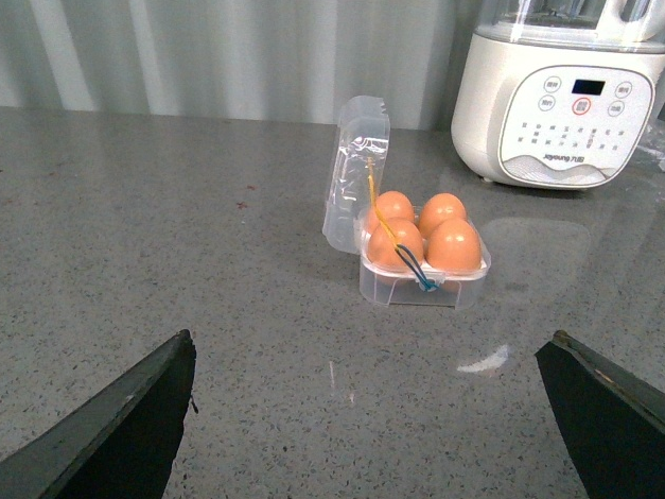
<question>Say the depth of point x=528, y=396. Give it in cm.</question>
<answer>26.2 centimeters.</answer>
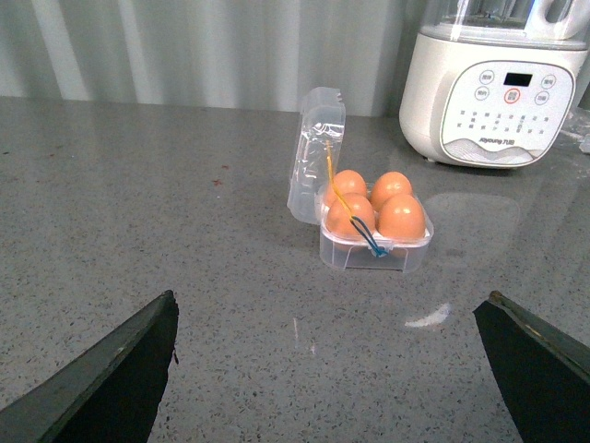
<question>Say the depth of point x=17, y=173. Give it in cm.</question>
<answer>45.8 centimeters.</answer>
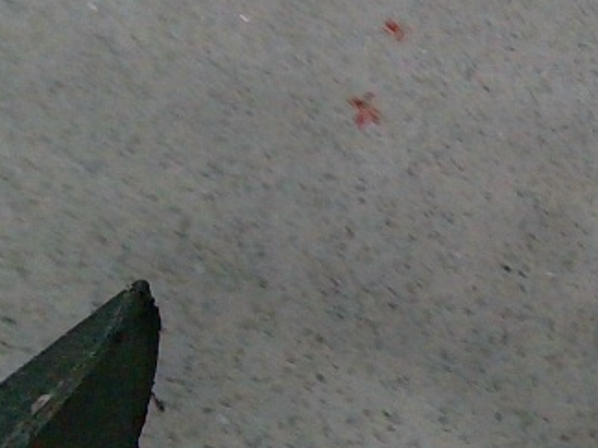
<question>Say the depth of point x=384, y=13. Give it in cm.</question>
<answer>32.8 centimeters.</answer>
